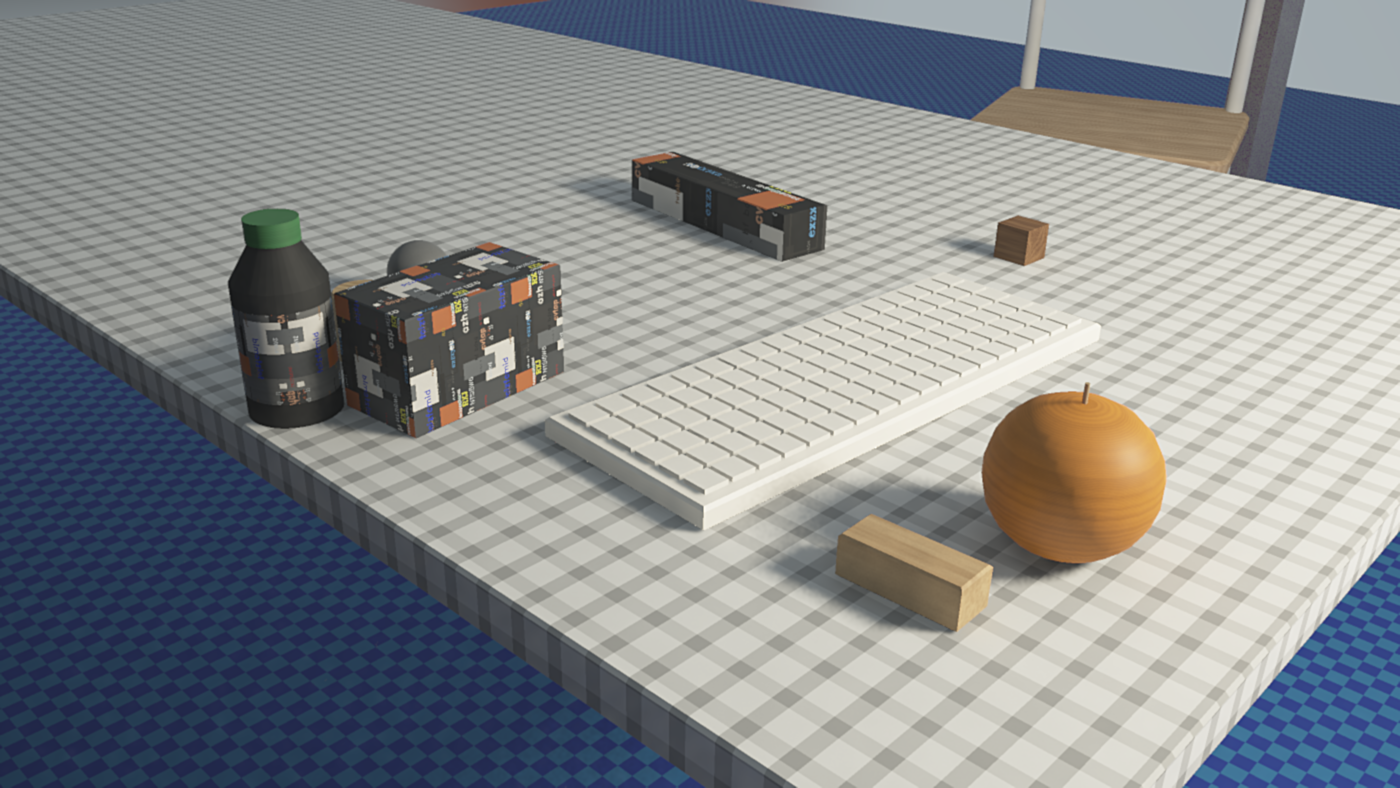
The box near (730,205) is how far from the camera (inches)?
39.0in
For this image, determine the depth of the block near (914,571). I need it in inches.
21.5in
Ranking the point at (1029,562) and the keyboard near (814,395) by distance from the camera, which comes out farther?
the keyboard near (814,395)
